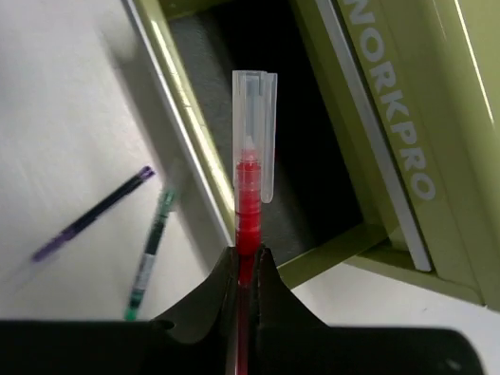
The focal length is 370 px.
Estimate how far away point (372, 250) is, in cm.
33.1
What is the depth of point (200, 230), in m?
0.331
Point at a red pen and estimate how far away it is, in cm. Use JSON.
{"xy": [247, 152], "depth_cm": 12.7}
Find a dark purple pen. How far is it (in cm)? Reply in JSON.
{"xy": [135, 180], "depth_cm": 30.5}
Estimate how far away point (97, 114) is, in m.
0.294
